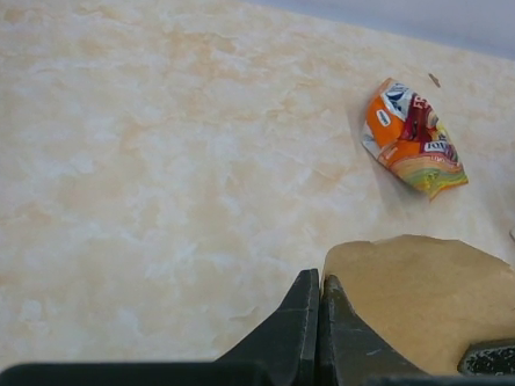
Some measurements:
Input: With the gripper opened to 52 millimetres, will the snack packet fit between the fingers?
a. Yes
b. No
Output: b
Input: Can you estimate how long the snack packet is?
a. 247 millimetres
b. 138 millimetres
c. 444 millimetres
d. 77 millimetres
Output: b
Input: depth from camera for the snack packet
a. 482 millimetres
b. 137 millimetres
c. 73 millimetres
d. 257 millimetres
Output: a
